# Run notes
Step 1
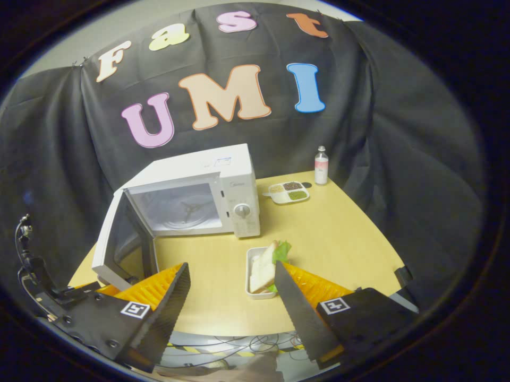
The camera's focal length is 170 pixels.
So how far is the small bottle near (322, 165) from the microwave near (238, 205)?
457 millimeters

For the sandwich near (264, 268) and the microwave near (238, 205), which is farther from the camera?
the microwave

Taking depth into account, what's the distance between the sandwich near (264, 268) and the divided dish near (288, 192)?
451 millimeters

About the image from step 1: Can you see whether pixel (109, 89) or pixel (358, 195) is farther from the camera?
pixel (358, 195)

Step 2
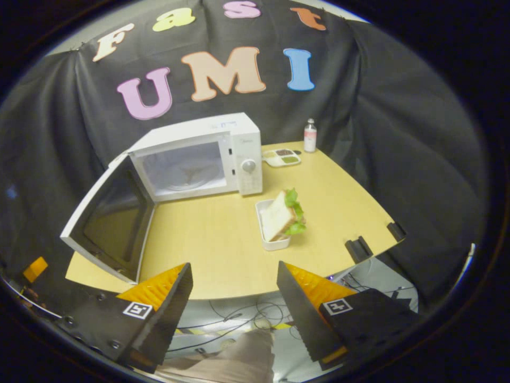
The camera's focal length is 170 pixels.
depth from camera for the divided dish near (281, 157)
792 millimeters

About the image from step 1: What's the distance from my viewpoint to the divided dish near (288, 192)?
729 millimeters

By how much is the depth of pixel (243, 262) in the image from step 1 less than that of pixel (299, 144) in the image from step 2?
463 millimeters

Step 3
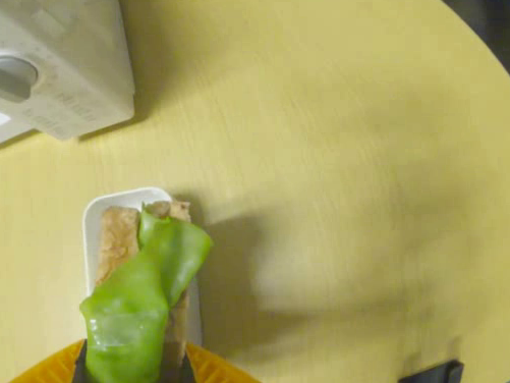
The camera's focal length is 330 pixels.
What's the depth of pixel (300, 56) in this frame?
283 millimeters

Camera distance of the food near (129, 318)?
95 millimeters

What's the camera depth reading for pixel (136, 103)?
287 millimeters

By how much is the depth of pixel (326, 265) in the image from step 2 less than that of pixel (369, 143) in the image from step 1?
441 millimeters

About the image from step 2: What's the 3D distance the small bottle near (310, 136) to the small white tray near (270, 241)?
620 millimeters

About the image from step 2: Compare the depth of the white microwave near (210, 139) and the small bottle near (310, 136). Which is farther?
the small bottle

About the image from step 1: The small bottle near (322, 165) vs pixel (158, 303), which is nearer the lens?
pixel (158, 303)

